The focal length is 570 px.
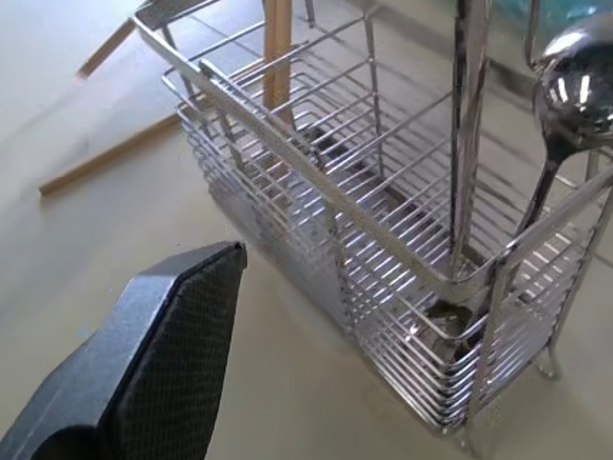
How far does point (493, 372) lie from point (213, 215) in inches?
8.17

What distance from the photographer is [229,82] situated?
230mm

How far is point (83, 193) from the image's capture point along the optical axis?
40.2cm

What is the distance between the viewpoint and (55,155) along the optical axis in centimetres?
43.1

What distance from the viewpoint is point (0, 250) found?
379 millimetres

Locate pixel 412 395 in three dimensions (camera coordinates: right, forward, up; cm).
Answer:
(5.1, 26.8, -7.9)

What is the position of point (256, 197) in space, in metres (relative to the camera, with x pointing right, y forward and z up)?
(-0.025, 0.290, 0.016)

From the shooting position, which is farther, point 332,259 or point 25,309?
point 25,309

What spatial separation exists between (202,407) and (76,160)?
15.17 inches

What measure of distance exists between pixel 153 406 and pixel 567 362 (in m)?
0.257

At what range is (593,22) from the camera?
185 mm

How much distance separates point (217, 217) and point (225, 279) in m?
0.284

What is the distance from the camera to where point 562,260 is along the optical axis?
20.4cm

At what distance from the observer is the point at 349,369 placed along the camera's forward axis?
29.1 cm

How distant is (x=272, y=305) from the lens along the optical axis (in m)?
0.324

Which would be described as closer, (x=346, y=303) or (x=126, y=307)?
(x=126, y=307)

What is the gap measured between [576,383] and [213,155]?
0.220 metres

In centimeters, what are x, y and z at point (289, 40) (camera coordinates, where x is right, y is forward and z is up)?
(-0.9, 29.4, 9.9)

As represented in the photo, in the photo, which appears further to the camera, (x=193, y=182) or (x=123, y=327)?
(x=193, y=182)

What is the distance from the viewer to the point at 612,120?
0.178 m

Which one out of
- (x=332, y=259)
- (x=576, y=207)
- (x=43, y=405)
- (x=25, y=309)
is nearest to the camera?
(x=43, y=405)

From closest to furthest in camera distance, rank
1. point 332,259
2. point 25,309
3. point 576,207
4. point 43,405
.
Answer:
point 43,405 → point 576,207 → point 332,259 → point 25,309

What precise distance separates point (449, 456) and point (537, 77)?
17.1 centimetres
